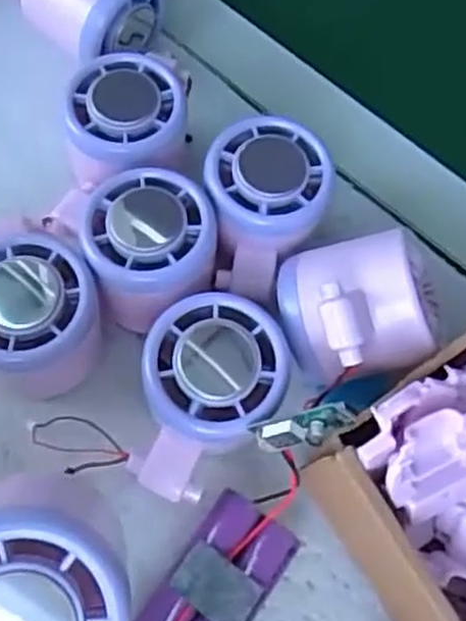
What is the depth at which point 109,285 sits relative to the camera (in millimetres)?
303

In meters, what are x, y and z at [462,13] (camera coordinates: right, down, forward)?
(0.301, -0.391, 0.978)

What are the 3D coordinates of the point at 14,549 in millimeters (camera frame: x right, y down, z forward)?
(-57, 61, 200)

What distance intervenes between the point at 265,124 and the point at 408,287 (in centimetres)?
9.5

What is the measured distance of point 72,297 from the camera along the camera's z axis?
29.5 centimetres

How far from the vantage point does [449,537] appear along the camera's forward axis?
27.8cm

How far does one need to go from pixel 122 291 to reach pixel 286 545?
0.116 m

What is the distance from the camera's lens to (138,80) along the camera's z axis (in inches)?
13.03

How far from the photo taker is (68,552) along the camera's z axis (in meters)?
0.201

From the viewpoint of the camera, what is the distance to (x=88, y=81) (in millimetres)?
331

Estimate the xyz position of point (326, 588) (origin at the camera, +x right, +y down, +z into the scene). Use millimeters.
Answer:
(36, 108, 314)

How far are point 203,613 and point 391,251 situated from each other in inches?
6.03

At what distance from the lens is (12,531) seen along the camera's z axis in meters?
0.198

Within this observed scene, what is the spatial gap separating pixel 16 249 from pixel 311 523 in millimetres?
164

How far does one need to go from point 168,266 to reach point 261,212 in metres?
0.048

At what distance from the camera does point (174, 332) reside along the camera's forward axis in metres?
0.293

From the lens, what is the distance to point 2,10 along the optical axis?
1.301 feet

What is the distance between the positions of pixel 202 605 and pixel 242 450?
0.063 m
